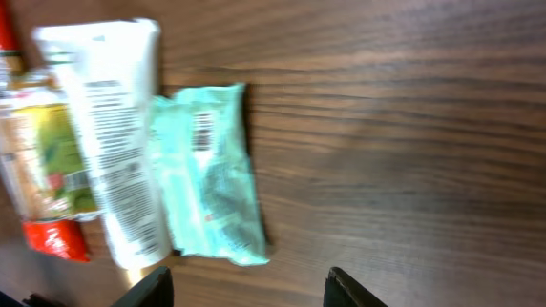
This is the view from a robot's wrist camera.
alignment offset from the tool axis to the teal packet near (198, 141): left 3.1cm, up 0.7cm
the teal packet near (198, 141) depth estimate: 19.3cm
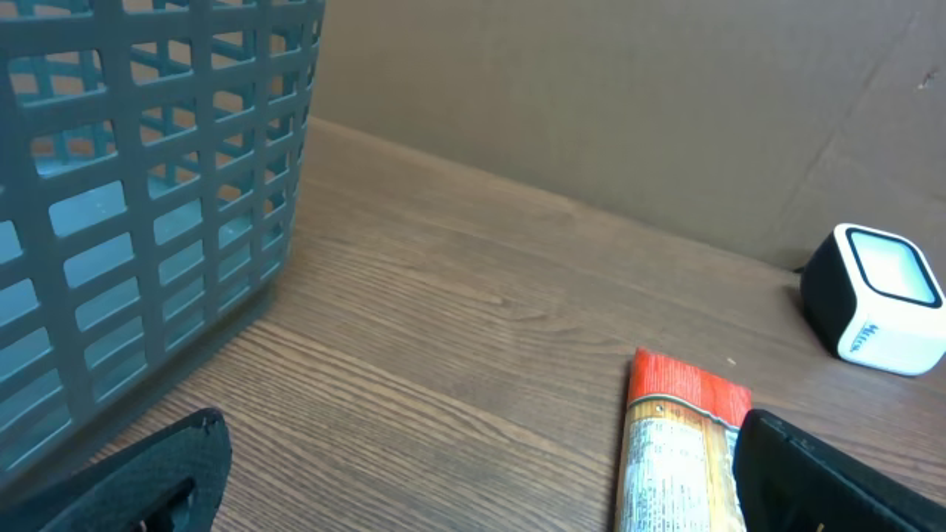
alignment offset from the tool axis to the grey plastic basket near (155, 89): left 11.3cm, up 5.5cm
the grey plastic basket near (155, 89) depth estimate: 17.0cm
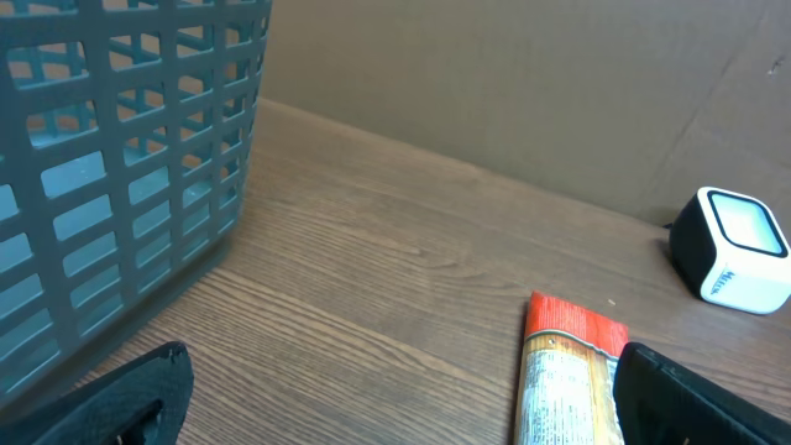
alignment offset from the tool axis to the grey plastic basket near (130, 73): left 11.3cm, up 5.5cm
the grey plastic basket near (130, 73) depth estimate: 17.0cm
